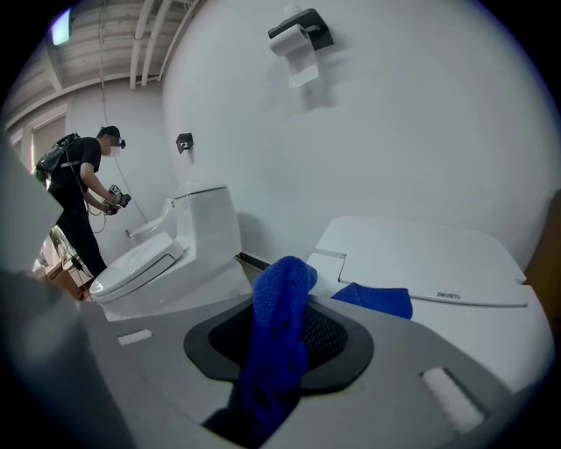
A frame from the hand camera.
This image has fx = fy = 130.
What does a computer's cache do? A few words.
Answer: Keeps often-used data quickly accessible
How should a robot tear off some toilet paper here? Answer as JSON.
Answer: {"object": "toilet paper", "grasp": "pinch the hanging end", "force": "gentle", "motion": "pull down a little, then tear sideways"}
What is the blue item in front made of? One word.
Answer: Fabric
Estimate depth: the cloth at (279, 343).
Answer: 0.072 m
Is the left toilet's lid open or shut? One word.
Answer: Shut
